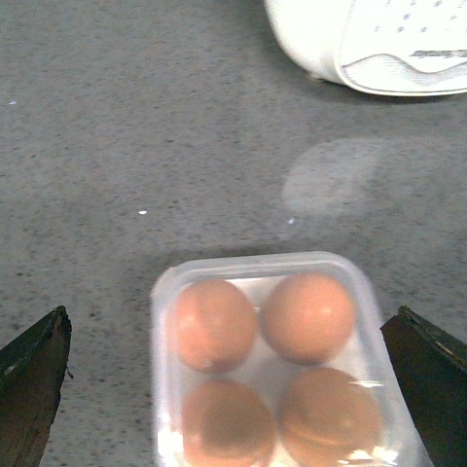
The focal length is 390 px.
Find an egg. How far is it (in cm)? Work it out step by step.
Position in the image: (309, 310)
Endpoints: (282, 356), (334, 278)
Apparent size = sqrt((334 - 282)^2 + (356 - 278)^2) = 94 px
Actual size ≈ 4.1 cm
Distance = focal length * actual size / apparent size = 390 * 4.1 / 94 = 17.0 cm
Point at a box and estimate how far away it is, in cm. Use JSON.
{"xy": [272, 381], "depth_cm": 16.7}
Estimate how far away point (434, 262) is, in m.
0.245
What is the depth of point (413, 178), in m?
0.280
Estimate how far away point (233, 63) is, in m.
0.343
